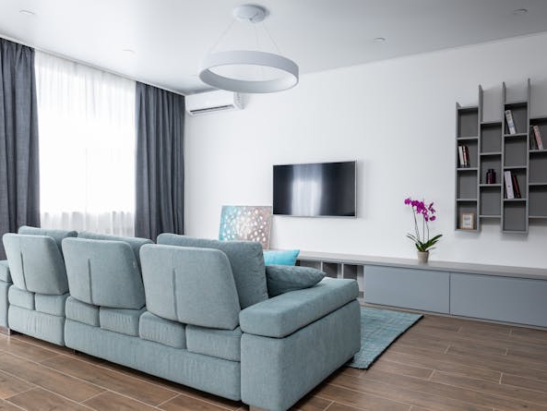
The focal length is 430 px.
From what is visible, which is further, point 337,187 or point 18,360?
point 337,187

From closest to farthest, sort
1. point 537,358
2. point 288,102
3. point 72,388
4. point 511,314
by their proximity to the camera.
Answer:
point 72,388 → point 537,358 → point 511,314 → point 288,102

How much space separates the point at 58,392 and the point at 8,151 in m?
2.79

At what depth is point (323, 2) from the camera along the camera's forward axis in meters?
3.38

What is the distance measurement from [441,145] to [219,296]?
3220mm

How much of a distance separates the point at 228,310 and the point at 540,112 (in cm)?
354

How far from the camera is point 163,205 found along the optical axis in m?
6.00

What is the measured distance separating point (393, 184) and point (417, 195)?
0.95 feet

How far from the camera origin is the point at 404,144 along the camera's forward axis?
4621mm

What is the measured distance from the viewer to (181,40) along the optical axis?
4.26 m

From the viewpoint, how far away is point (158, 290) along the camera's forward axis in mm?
2385

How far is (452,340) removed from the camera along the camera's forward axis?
10.9ft

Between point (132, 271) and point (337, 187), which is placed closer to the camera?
point (132, 271)

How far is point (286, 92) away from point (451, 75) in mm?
1977

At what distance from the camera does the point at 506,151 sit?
406 cm

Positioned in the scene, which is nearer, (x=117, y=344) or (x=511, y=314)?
(x=117, y=344)

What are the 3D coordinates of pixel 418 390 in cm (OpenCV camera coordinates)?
(82, 105, 242)

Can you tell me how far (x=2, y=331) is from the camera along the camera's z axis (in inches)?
135

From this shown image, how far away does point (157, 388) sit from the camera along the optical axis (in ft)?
8.01

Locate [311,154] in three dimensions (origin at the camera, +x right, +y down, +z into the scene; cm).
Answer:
(46, -62, 524)

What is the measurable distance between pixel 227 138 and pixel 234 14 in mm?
2524

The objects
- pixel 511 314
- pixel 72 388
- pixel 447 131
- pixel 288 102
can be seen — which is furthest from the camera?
pixel 288 102

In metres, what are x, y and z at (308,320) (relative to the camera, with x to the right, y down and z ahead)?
(0.19, 0.61, 2.25)
